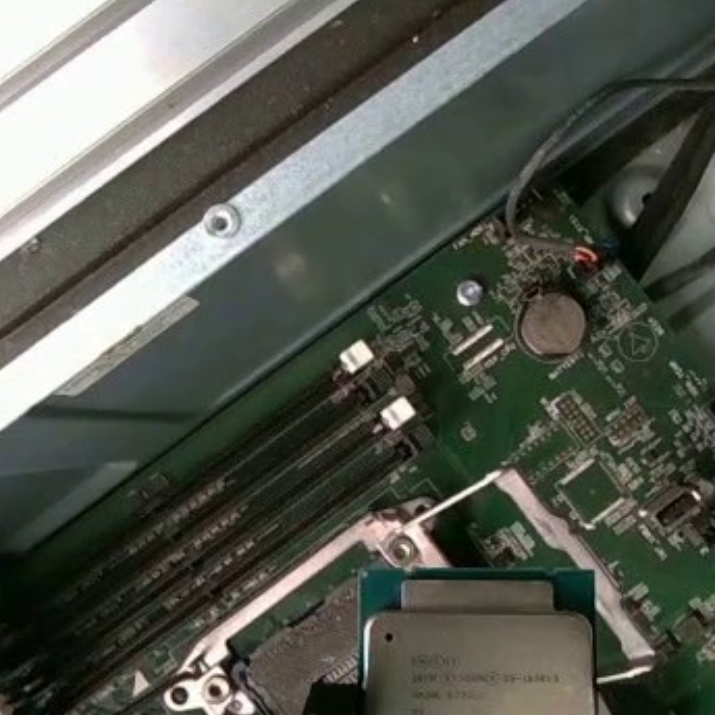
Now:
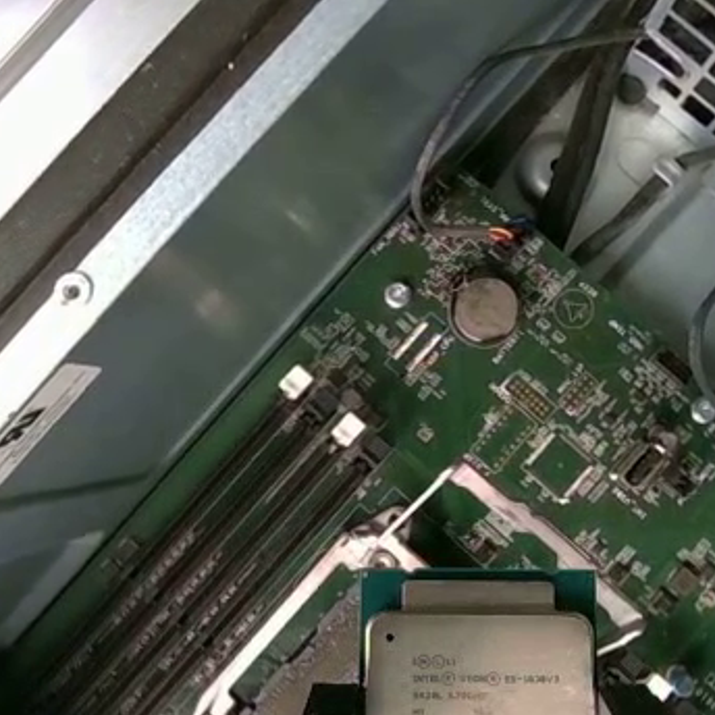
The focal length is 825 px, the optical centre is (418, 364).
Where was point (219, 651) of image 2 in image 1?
[224, 602]
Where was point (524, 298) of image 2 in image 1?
[592, 322]
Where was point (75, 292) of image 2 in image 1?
[223, 224]
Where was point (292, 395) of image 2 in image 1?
[349, 369]
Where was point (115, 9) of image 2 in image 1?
out of view
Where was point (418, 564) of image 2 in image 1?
[436, 558]
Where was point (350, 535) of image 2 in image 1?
[375, 516]
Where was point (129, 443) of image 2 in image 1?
[191, 381]
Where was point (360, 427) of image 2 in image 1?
[410, 413]
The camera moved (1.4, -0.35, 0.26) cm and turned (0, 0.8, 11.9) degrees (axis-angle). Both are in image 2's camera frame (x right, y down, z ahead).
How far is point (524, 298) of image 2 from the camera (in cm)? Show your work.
Same point in image 1: (592, 322)
Lens distortion: small
With the camera's turn undone = (592, 322) rotated by (0, -0.8, -11.9) degrees = (568, 288)
Shift in x = 568 - 524 = 44 px
Pixels from centre = 568 - 418 = 150 px
Depth = (focal length * move right - pixels from centre * move ahead) / shift = (825 * 1.4 - 150 * 0.26) / 44 = (1155 - 39) / 44 = 1116 / 44 = 25.4 cm
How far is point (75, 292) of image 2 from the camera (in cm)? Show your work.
Same point in image 1: (223, 224)
Lens distortion: small
With the camera's turn undone = (223, 224) rotated by (0, -0.8, -11.9) degrees = (186, 268)
Shift in x = 186 - 75 = 111 px
Pixels from centre = 186 - 418 = -232 px
Depth = (focal length * move right - pixels from centre * move ahead) / shift = (825 * 1.4 - (-232) * 0.26) / 111 = (1155 - (-60.32)) / 111 = 1215.32 / 111 = 10.9 cm
